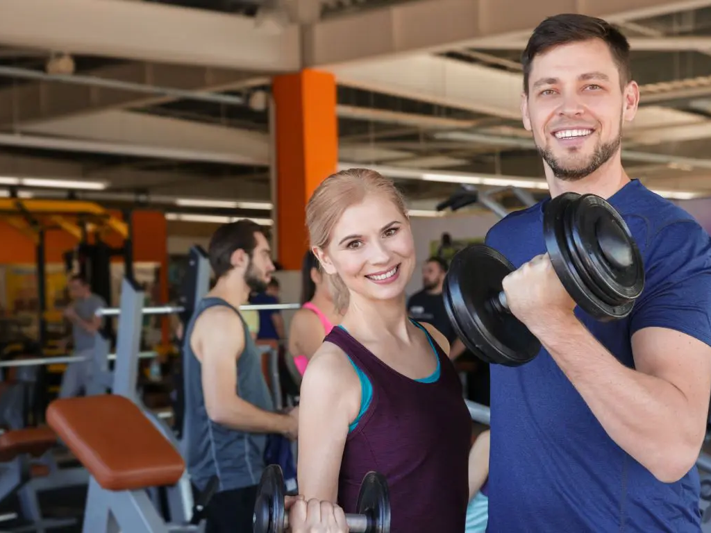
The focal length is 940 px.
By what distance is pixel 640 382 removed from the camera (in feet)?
3.37

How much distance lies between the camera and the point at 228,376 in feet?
9.41

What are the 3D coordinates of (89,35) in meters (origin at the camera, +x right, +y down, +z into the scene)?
(-1.97, -1.71, 6.95)

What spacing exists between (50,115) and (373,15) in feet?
13.2

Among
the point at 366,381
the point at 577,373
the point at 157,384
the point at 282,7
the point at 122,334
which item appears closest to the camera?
the point at 577,373

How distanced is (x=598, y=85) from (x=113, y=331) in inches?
366

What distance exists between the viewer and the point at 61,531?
531cm

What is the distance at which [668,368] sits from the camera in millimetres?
1076

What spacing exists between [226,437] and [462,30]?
495 centimetres

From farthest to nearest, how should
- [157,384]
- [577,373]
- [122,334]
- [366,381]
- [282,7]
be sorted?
[157,384] > [282,7] > [122,334] > [366,381] > [577,373]

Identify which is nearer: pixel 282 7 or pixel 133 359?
pixel 133 359

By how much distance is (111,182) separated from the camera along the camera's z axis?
13.8 m

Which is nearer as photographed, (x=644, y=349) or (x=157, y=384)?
(x=644, y=349)

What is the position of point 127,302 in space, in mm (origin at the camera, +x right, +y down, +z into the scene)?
(-903, 141, 3713)

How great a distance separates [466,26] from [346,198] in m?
5.91

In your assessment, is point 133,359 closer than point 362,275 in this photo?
No

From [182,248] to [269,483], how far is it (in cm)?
1213

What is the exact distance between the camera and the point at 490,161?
31.7 ft

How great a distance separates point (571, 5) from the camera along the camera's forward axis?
658 centimetres

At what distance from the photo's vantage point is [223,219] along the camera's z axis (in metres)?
14.6

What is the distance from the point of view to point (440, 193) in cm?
959

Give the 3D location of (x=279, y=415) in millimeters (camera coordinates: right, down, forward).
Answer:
(-235, 461, 2912)

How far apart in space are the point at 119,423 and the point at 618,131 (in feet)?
6.03
